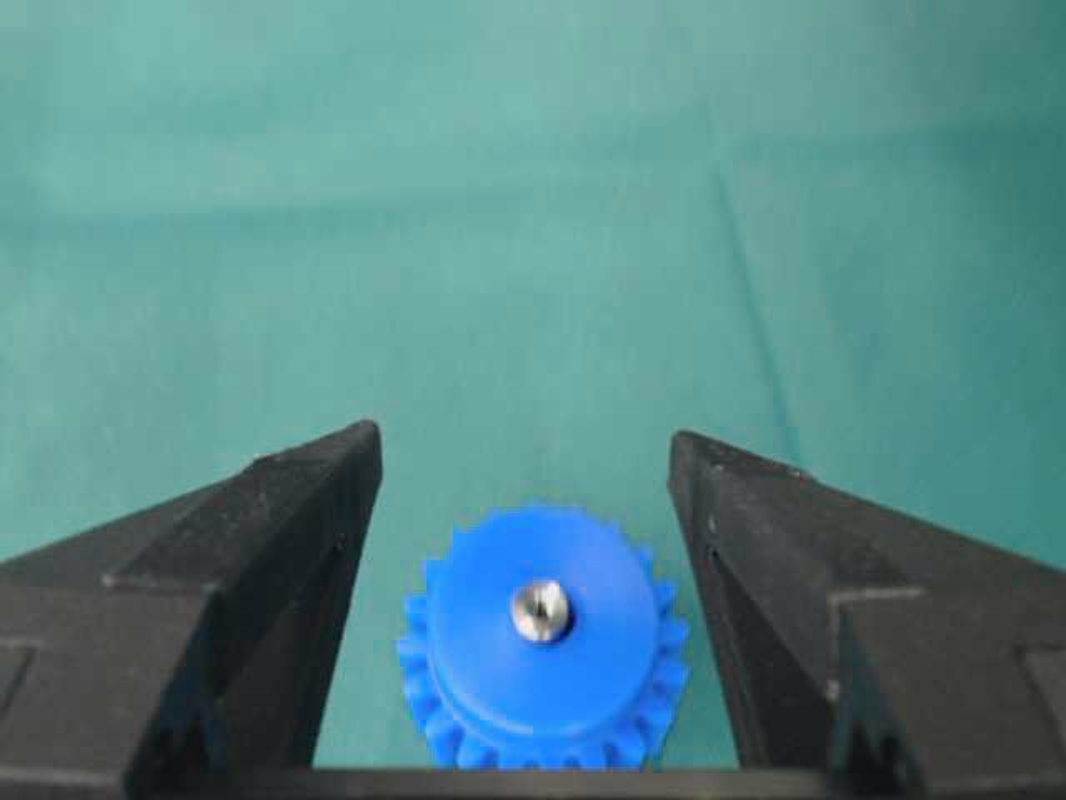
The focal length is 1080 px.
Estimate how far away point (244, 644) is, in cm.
10.0
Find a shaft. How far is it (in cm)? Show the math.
Position in the image: (538, 607)
Edge pixels: (542, 580), (542, 644)
Span in pixels = 644 - 580 = 64 px
Physical span: about 1.3 cm
Distance = focal length * physical span / span in pixels = 1080 * 1.3 / 64 = 21.9 cm
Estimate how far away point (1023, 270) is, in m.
0.327
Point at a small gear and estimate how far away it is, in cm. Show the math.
Position in the image: (542, 649)
Edge pixels: (400, 637), (687, 637)
Span in pixels = 687 - 400 = 287 px
Physical span: about 6.2 cm
Distance = focal length * physical span / span in pixels = 1080 * 6.2 / 287 = 23.3 cm
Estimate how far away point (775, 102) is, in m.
0.361
